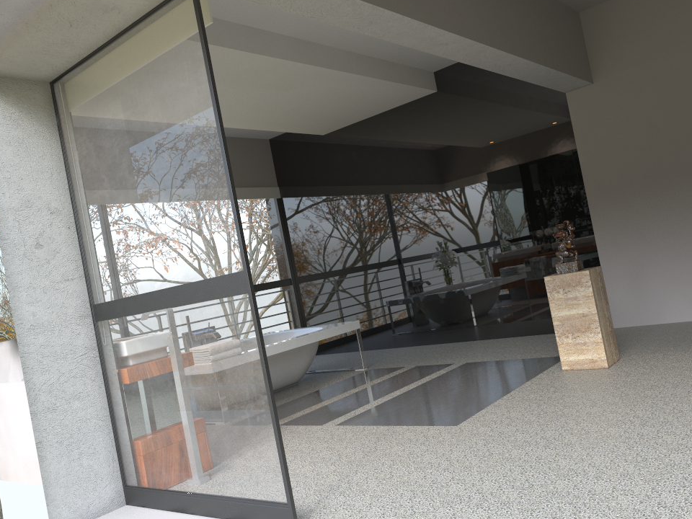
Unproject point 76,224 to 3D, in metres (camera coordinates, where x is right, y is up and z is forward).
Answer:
(-1.45, 0.19, 3.42)

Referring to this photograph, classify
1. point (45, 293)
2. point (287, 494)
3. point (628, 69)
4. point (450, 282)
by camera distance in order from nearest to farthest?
point (287, 494)
point (45, 293)
point (628, 69)
point (450, 282)

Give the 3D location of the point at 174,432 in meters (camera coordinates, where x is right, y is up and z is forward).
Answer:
(-0.56, -0.57, 2.09)

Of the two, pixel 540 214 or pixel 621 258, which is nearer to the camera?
pixel 621 258

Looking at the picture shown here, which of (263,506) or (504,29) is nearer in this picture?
(263,506)

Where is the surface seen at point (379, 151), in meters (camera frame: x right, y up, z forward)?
(0.40, 1.28, 7.61)

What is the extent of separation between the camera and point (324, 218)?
8244mm

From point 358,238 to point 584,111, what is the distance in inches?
119

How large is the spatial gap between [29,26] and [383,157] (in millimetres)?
5140

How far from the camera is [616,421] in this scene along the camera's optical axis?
3244 millimetres

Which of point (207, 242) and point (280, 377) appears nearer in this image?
point (280, 377)

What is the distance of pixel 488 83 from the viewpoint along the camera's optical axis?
6.68 metres

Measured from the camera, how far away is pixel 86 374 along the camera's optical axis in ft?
11.0

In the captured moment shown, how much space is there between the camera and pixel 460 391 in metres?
4.65

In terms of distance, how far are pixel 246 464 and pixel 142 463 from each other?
0.75 metres

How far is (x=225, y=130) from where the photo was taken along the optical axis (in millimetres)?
7792

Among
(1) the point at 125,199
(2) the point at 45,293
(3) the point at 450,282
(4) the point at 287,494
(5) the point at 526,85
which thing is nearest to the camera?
(4) the point at 287,494

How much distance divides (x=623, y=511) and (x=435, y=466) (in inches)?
40.1

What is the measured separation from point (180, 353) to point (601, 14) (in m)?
5.44

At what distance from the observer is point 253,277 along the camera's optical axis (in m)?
22.4

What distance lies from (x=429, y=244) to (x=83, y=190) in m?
4.31

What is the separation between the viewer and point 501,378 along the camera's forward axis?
4835 millimetres

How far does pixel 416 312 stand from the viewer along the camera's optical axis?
7.52m
